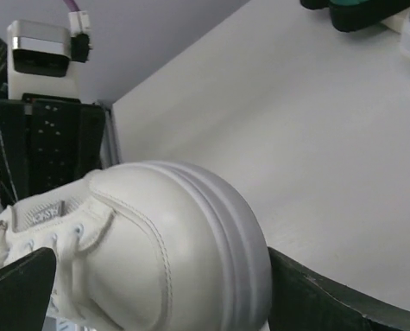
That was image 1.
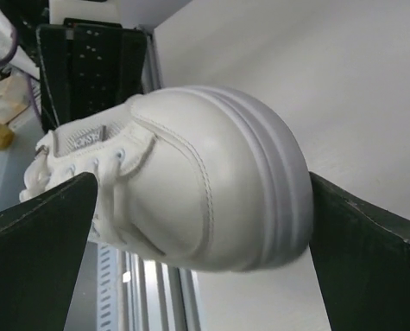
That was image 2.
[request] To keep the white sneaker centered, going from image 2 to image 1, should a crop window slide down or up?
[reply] down
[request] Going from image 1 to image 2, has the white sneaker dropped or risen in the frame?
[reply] risen
